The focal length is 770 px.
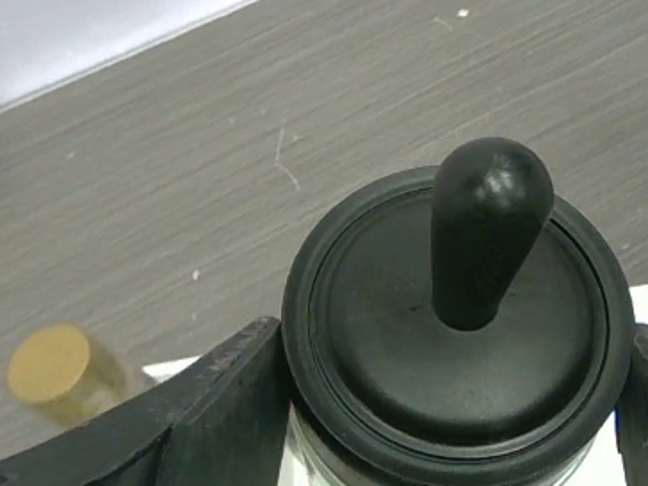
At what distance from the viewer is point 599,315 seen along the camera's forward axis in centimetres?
12.7

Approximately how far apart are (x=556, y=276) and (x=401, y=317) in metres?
0.03

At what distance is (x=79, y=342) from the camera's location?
0.27 metres

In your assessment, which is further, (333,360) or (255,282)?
(255,282)

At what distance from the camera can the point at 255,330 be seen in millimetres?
143

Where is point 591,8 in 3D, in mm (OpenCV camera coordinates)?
(187, -165, 518)

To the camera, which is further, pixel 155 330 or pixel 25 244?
pixel 25 244

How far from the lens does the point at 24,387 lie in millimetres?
265

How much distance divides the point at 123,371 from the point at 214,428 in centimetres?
18.8

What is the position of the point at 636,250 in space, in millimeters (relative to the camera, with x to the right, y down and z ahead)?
(173, 4, 404)

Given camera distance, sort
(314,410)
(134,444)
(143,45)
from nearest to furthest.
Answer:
(134,444)
(314,410)
(143,45)

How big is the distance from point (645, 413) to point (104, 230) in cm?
43.3

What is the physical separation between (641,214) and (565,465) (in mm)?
332

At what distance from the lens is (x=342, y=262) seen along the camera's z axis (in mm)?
134

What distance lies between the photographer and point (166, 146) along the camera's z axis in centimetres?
53.4

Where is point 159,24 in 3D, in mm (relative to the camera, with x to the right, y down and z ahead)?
(-122, -167, 618)

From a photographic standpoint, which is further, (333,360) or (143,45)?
(143,45)

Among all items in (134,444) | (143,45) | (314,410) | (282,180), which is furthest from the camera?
(143,45)

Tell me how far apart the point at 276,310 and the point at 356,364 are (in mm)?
317

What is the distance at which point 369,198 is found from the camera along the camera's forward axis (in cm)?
14.0

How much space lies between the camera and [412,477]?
11.9 centimetres

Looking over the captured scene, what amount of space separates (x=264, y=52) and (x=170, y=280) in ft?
0.62

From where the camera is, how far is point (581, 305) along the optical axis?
0.418 feet
